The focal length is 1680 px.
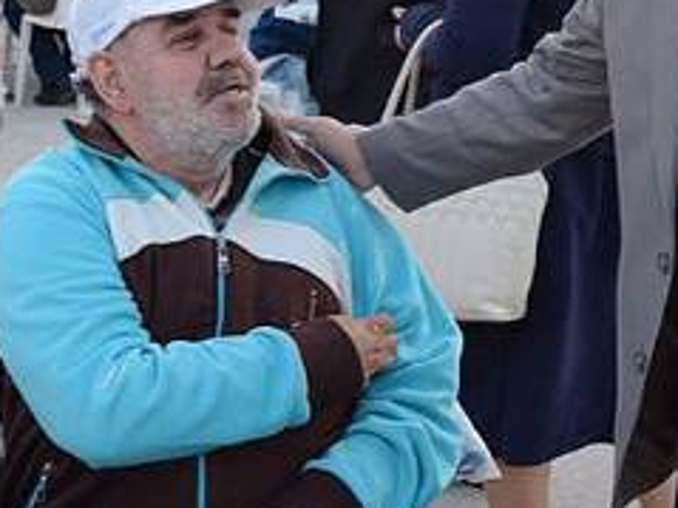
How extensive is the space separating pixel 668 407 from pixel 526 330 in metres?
0.96

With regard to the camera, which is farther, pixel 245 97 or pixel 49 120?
pixel 49 120

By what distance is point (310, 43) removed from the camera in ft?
12.0

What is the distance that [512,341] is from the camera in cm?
311

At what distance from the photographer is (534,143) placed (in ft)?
7.46

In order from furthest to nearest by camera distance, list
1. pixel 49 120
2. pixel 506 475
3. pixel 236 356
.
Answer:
pixel 49 120 > pixel 506 475 > pixel 236 356

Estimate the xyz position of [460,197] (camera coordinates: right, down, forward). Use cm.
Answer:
(21, -10, 288)

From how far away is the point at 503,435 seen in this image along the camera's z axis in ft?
10.3

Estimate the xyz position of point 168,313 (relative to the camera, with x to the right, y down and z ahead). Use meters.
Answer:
(-0.21, 0.07, 2.18)

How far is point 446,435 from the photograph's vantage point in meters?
2.31

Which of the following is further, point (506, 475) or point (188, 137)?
point (506, 475)

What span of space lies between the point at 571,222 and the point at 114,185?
110 centimetres

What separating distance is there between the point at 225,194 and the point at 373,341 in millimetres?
286

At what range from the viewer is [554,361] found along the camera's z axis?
3.09 metres

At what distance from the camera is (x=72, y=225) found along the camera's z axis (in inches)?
84.2

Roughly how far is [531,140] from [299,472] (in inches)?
21.2

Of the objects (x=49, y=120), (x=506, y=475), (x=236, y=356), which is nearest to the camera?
(x=236, y=356)

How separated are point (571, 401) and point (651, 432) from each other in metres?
1.00

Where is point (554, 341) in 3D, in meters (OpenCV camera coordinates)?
(0.40, 0.16, 3.09)

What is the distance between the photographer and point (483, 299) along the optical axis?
2929 mm

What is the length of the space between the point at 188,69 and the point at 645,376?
0.71 metres

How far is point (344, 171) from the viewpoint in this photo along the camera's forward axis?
2.33 meters
